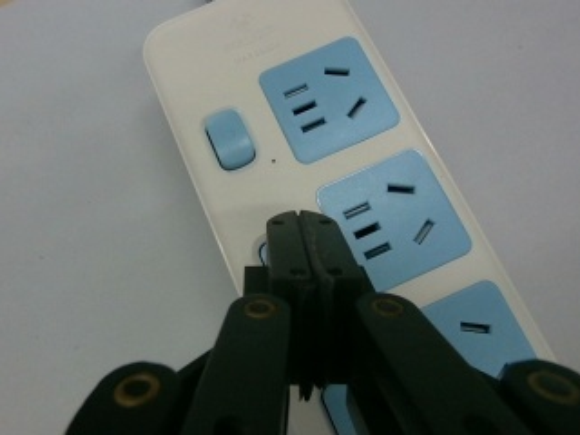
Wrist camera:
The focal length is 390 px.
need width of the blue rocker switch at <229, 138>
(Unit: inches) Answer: Around 0.4 inches
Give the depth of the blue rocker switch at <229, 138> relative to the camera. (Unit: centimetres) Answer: Around 11.9 centimetres
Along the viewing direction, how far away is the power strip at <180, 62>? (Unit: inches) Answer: Around 5.0 inches
